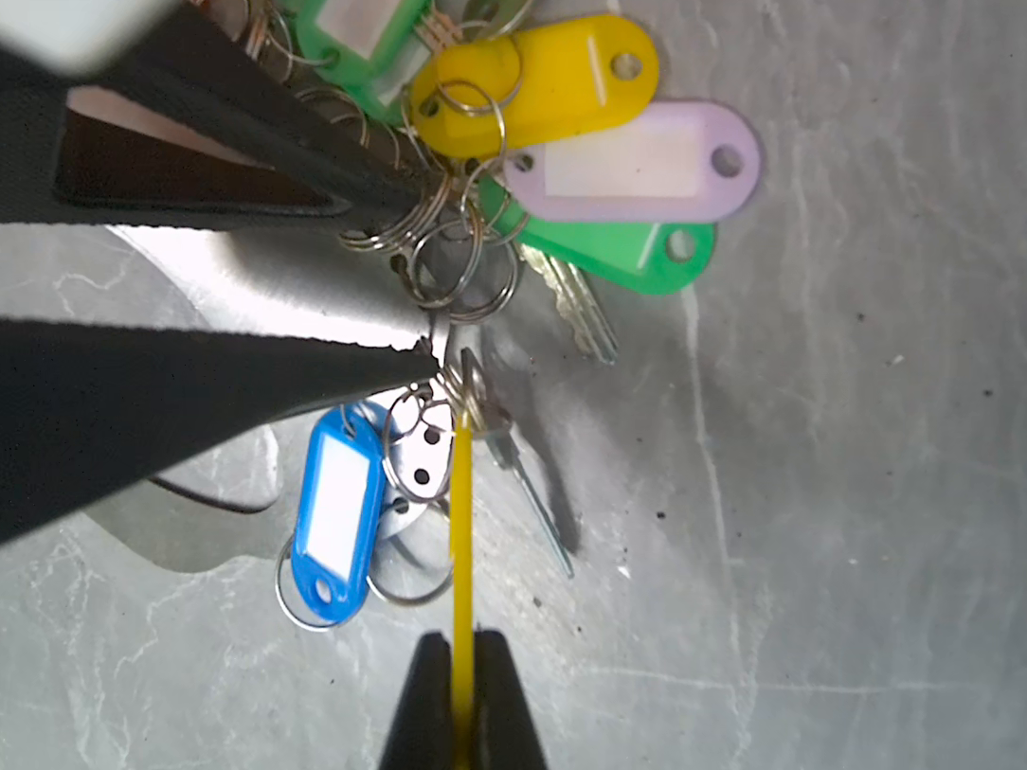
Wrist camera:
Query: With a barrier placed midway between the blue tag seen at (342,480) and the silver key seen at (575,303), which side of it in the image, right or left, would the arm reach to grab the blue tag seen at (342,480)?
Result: Left
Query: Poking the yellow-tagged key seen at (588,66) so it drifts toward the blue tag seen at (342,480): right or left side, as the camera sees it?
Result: Right
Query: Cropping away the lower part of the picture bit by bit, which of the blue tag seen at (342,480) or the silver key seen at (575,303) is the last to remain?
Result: The silver key
